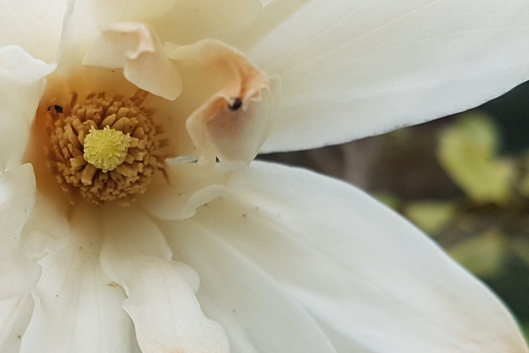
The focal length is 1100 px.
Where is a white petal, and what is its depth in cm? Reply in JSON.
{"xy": [409, 47], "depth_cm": 14.3}
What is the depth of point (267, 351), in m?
0.148
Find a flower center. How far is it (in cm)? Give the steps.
Position in the image: (103, 146)
Edge pixels: (48, 136), (161, 157)
Apparent size = sqrt((161 - 48)^2 + (157 - 136)^2) = 115 px
True size: about 1.6 cm
Depth = focal length * true size / apparent size = 1100 * 1.6 / 115 = 15.3 cm
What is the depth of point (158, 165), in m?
0.155
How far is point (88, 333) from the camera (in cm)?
14.1
